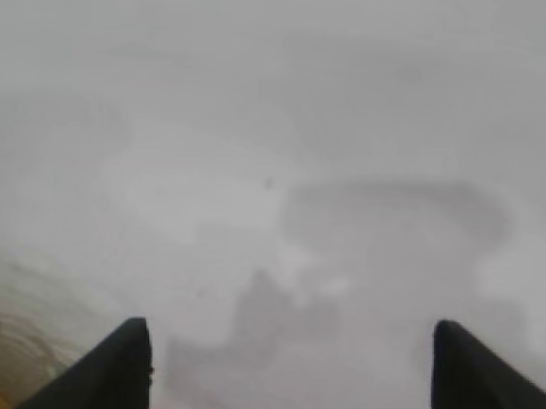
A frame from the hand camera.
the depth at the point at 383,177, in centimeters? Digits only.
22.1

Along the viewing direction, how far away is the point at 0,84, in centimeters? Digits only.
25.9

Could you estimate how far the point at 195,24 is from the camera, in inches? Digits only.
9.6

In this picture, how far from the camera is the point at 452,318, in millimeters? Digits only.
209

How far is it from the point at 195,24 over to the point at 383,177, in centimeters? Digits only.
10.2

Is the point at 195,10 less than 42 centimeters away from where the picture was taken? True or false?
True.

